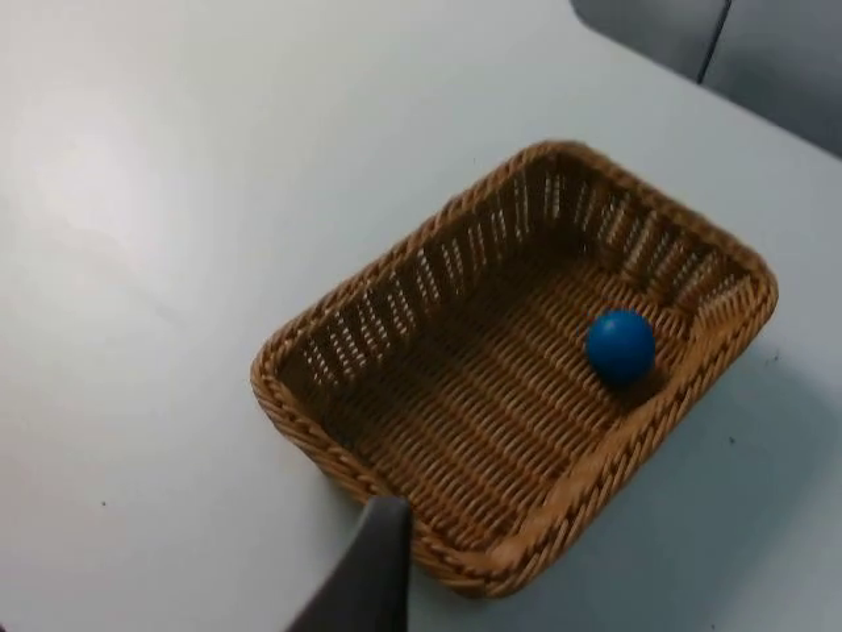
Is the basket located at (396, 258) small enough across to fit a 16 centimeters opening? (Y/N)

N

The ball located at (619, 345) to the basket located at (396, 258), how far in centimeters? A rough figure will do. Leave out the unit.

15

